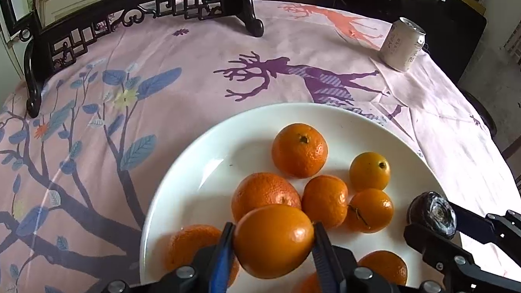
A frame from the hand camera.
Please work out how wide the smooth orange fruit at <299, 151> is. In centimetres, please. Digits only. 4.3
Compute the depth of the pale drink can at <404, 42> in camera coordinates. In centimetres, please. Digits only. 31.0
